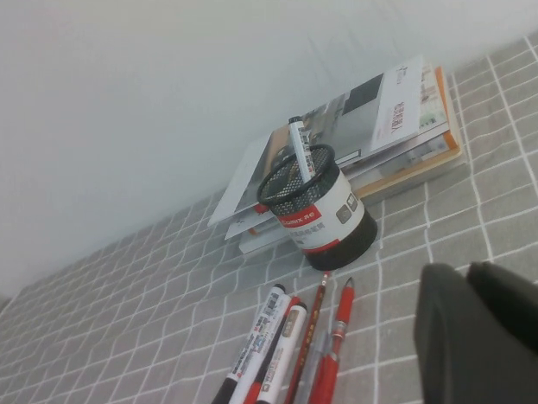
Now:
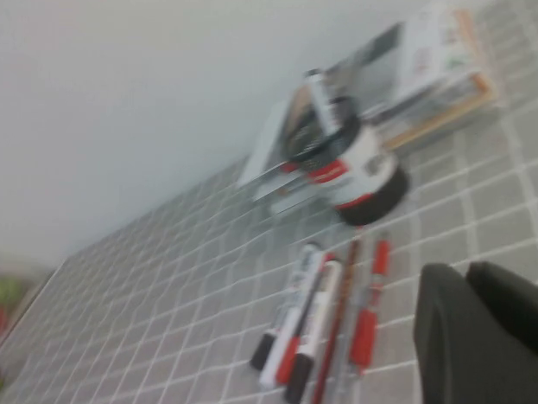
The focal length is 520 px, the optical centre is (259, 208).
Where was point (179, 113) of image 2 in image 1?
[154, 147]
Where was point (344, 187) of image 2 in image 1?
[314, 232]
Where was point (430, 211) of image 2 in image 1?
[397, 261]
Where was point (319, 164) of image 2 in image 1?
[291, 208]
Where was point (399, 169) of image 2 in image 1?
[369, 217]
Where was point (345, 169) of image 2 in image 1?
[316, 216]
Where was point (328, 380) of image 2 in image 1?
out of view
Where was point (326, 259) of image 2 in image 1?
[292, 303]
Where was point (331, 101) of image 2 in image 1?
[307, 148]
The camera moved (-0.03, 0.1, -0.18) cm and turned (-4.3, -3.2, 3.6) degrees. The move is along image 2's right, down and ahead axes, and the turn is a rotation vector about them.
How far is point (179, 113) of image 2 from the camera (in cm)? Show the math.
Match in image 1: (154, 147)
Lens distortion: small
Corrected for the turn = (154, 147) rotated by (4.3, 3.2, -3.6) degrees = (178, 114)
Parallax in x = 178 − 179 = -1 px, too small to triangulate
Estimated depth ≈ 91.1 cm
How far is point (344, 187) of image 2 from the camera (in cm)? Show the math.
Match in image 1: (314, 232)
Lens distortion: small
Corrected for the turn = (314, 232) rotated by (4.3, 3.2, -3.6) degrees = (344, 189)
Parallax in y = 189 − 187 = 2 px, too small to triangulate
Estimated depth ≈ 49.9 cm
